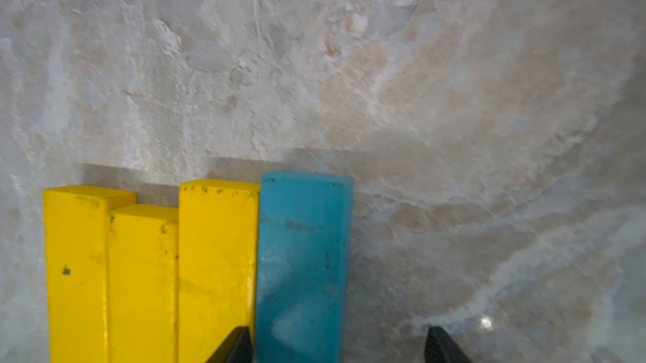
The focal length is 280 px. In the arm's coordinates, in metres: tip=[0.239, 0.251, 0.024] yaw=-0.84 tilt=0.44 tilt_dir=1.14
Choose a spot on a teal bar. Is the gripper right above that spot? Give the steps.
Teal bar: at (300, 277)
Going straight down, the gripper lands at: (343, 342)
Gap right in the picture ≈ -0.015 m
Gap up in the picture ≈ 0.021 m
Picture right, in the arm's axes = (cos(yaw), sin(yaw)) = (cos(-0.84), sin(-0.84)) = (0.667, -0.745)
Picture up, in the arm's axes = (-sin(yaw), cos(yaw)) = (0.745, 0.667)
Move = gap right · picture right + gap up · picture up = -0.015 · (0.667, -0.745) + 0.021 · (0.745, 0.667) = (0.006, 0.025) m
Goal = tip + move = (0.239, 0.251) + (0.006, 0.025) = (0.245, 0.276) m
Length of the move = √(0.006² + 0.025²) = 0.026 m
Lined up (within 0.02 m)? 0.026 ≥ 0.02, so no
